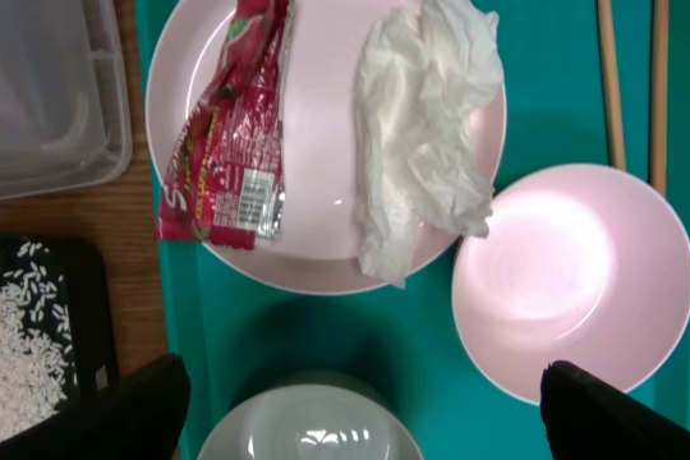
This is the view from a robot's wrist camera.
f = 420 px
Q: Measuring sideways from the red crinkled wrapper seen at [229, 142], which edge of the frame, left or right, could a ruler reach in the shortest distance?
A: left
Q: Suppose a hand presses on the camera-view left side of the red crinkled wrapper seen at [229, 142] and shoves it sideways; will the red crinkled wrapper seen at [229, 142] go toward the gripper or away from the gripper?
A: toward the gripper
